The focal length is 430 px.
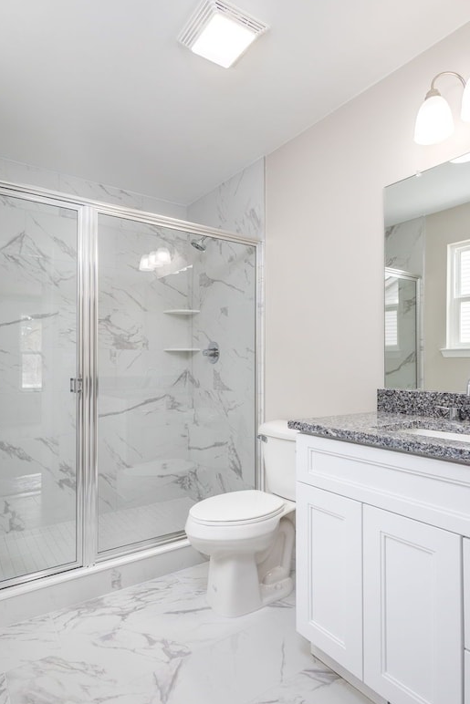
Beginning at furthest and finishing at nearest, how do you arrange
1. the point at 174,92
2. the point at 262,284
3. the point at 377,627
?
the point at 262,284, the point at 174,92, the point at 377,627

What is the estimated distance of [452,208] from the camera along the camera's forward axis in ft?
5.45

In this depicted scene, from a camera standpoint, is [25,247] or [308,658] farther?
[25,247]

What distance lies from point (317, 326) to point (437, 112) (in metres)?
1.04

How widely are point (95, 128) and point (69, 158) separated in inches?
16.5

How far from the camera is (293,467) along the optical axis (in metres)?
2.00

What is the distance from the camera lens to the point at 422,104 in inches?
67.6

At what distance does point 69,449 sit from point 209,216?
1.87 m

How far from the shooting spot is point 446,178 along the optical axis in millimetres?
1676

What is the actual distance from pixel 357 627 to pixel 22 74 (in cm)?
244

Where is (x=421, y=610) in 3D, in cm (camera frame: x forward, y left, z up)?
(109, -48, -67)

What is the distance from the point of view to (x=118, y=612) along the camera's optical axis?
6.09 feet

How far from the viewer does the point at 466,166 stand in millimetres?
1611

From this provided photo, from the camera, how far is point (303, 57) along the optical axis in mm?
1787

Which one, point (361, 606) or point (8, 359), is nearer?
point (361, 606)

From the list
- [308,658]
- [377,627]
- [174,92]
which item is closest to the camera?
[377,627]

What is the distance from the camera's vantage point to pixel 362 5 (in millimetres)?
1546

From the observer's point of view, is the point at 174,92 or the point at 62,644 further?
the point at 174,92

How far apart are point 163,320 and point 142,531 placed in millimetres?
1171

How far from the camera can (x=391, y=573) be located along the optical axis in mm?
1175

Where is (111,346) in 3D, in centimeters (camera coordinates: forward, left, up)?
(224, 64, 3)

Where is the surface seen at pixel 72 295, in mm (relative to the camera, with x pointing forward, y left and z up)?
(2176, 812, 278)

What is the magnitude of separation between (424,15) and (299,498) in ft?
5.83
